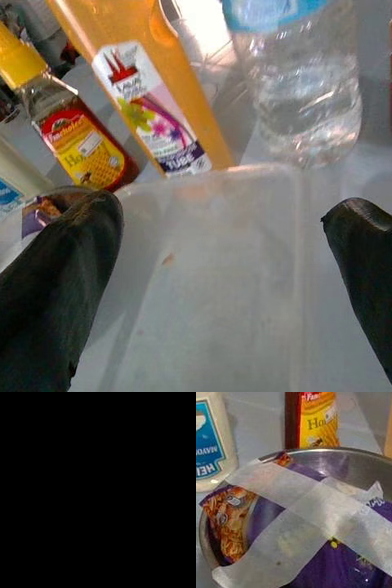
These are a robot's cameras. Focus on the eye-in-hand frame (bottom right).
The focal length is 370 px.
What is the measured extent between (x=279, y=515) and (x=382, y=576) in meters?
0.073

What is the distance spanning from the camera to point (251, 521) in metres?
0.234

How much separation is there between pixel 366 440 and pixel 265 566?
222 millimetres

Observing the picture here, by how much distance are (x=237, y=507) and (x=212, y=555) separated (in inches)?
1.60

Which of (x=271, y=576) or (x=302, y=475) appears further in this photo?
(x=302, y=475)

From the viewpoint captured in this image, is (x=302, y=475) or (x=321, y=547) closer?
(x=321, y=547)

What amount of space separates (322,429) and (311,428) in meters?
0.010

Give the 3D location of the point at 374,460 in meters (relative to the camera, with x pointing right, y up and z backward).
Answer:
(0.063, 0.023, -0.294)

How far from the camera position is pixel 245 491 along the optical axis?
25.6 cm

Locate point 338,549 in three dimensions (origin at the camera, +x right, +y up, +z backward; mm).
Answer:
(26, -35, -216)

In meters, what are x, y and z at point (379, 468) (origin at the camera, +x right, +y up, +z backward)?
(0.066, 0.017, -0.291)

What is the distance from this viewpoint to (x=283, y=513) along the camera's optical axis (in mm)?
236

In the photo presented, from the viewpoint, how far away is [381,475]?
289 mm

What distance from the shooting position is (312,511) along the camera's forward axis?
9.31 inches

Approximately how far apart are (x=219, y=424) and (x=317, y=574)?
0.505ft

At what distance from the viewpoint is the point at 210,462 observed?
30.6cm

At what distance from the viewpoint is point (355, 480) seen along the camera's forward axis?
29.4 cm

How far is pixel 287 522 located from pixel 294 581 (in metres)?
0.041

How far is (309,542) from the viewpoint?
219 millimetres

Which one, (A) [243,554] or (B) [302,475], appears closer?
(A) [243,554]

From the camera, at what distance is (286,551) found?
215mm
